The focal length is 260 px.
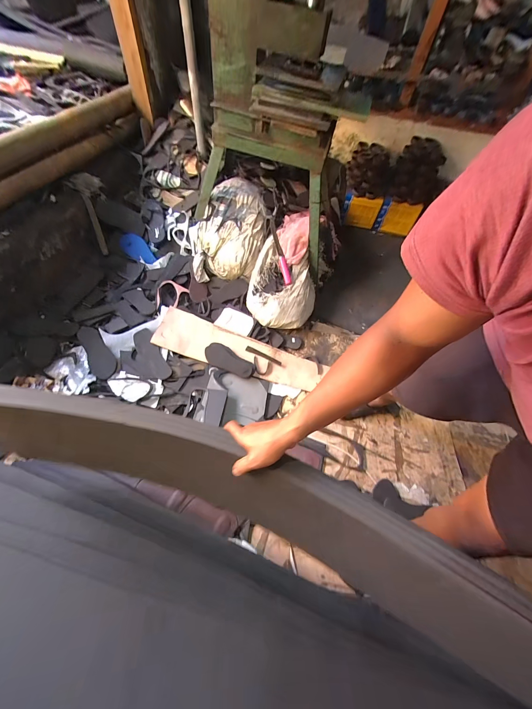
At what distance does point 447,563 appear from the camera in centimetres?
36.8

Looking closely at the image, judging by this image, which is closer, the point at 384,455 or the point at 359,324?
the point at 384,455

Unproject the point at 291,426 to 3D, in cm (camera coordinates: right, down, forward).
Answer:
(4.0, 11.3, 40.9)

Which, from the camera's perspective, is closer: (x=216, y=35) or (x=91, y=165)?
(x=216, y=35)

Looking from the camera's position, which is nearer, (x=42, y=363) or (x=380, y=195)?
(x=42, y=363)

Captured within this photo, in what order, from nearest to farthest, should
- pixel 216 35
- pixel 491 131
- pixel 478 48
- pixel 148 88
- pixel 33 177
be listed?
pixel 216 35 < pixel 33 177 < pixel 148 88 < pixel 478 48 < pixel 491 131

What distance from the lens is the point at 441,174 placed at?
168.6 centimetres

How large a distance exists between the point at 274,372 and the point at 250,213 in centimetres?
79.3

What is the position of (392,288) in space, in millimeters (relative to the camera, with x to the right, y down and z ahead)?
(797, -419, 1650)

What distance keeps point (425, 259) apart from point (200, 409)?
37.59 inches

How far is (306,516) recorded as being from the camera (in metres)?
0.58

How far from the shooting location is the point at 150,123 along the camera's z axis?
1.35 metres

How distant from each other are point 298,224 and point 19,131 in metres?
1.19

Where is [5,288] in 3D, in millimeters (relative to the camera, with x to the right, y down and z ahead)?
(-1038, -264, 1040)

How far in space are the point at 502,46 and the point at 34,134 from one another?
7.662ft

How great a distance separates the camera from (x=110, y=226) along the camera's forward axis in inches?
52.15

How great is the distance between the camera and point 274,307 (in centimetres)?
123.1

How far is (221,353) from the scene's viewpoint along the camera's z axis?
3.861 feet

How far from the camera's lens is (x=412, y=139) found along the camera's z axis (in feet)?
5.52

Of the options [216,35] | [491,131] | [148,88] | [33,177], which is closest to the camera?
[216,35]

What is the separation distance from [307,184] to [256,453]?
65.86 inches

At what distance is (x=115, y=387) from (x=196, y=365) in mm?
315

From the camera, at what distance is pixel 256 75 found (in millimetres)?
905
